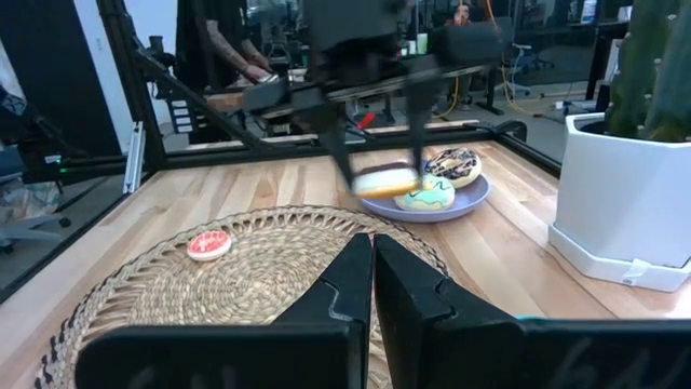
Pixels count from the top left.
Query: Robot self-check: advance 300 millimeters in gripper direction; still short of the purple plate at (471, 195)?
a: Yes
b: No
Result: a
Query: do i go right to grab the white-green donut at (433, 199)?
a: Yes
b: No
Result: a
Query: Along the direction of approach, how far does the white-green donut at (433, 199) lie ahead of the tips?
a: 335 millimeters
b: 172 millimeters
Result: a
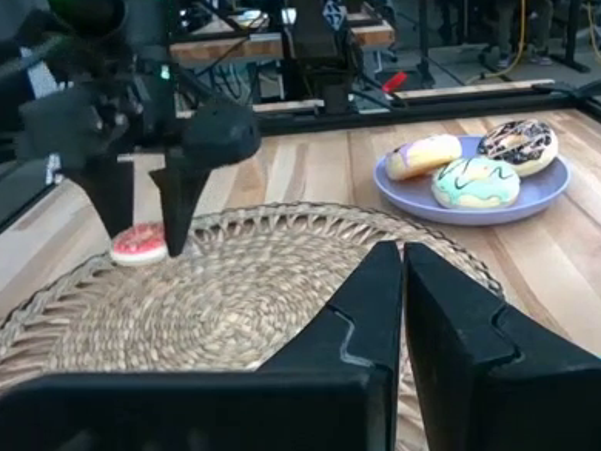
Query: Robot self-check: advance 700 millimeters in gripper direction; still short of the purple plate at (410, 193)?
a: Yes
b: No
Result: b
